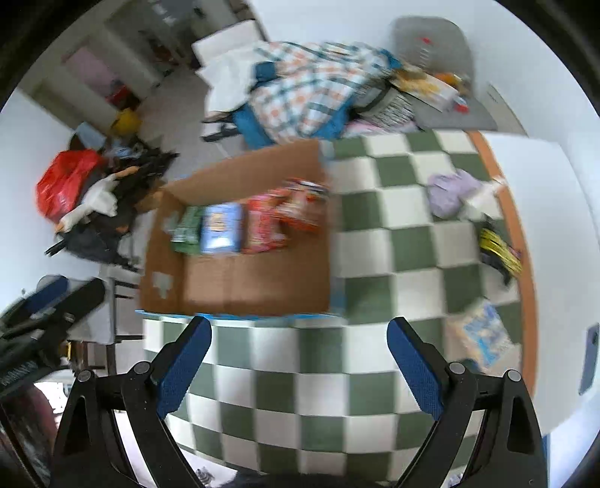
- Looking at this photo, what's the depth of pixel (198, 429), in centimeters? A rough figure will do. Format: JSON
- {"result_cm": 35}
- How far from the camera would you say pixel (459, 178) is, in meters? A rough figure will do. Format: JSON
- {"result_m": 0.29}
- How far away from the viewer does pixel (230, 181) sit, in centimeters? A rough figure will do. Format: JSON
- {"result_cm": 40}
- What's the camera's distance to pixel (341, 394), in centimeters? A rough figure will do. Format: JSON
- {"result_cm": 30}
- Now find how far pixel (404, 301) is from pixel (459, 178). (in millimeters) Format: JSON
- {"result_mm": 220}
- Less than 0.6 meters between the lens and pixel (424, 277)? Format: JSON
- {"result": true}
